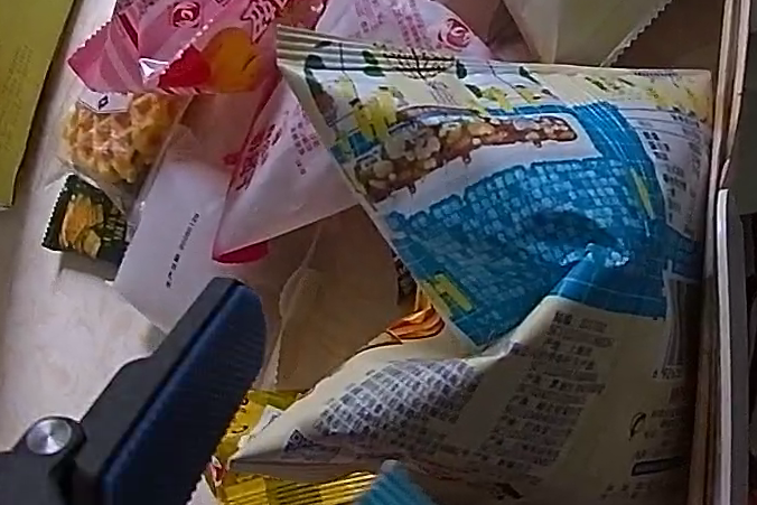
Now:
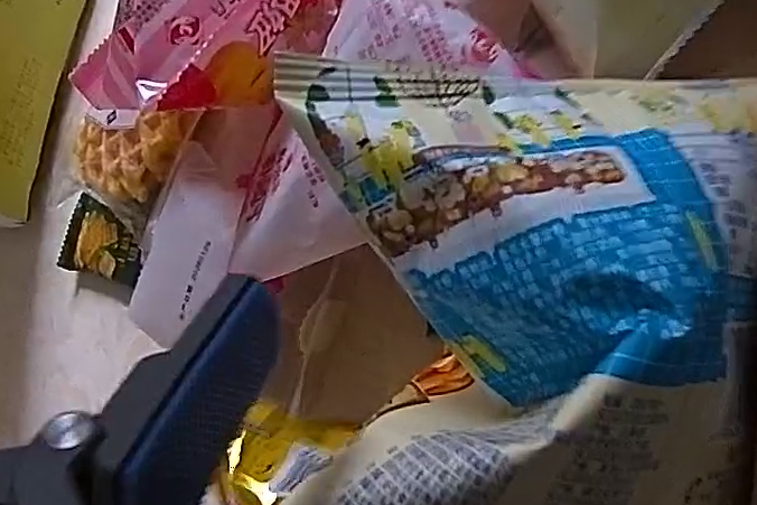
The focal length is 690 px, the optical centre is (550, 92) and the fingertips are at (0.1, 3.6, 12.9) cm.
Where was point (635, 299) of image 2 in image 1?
[583, 234]
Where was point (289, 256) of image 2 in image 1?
[275, 222]
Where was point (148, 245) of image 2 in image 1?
[135, 222]
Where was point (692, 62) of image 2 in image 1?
[643, 54]
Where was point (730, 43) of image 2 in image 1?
[678, 41]
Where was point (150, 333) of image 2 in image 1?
[135, 303]
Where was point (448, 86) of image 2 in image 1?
[427, 62]
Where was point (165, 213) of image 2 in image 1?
[153, 192]
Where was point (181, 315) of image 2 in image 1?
[167, 283]
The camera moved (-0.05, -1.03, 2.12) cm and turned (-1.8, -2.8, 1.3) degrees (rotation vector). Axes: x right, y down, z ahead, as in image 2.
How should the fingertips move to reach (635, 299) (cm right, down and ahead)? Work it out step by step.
Match in image 1: (583, 234)
Lens distortion: small
Corrected for the turn = (583, 234) rotated by (1.8, 2.8, -1.3) degrees = (620, 211)
Shift in y = 211 - 299 = -88 px
Pixels from centre = 211 - 92 = 119 px
Depth = (focal length * move down - pixels from centre * move ahead) / shift = (690 * (-1.03) - 119 * 2.12) / (-88) = (-710.7 - 252.28) / (-88) = -962.98 / (-88) = 10.9 cm
Right of the camera = (x - centre x) * depth / focal length = (635 - 550) * 10.9 / 690 = 1.3 cm
Down from the camera = (y - centre y) * depth / focal length = (299 - 92) * 10.9 / 690 = 3.3 cm
From the fingertips = (right, down, depth) - fingertips = (1.3, 3.3, 10.9) - (0.1, 3.6, 12.9) = (1.2, -0.3, -2.0) cm
Between the fingers? yes
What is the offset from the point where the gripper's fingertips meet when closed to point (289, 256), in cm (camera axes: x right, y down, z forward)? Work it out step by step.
Match in image 1: (275, 222)
Lens distortion: noticeable, but triangulation still works here
Corrected for the turn = (275, 222) rotated by (1.8, 2.8, -1.3) degrees = (317, 203)
Shift in y = 203 - 256 = -53 px
Pixels from centre = 203 - 92 = 111 px
Depth = (focal length * move down - pixels from centre * move ahead) / shift = (690 * (-1.03) - 111 * 2.12) / (-53) = (-710.7 - 235.32) / (-53) = -946.02 / (-53) = 17.8 cm
Right of the camera ~ -7.3 cm
Down from the camera ~ 4.6 cm
From the fingertips = (right, down, depth) - fingertips = (-7.3, 4.6, 17.8) - (0.1, 3.6, 12.9) = (-7.4, 1.0, 4.9) cm
Between the fingers? no
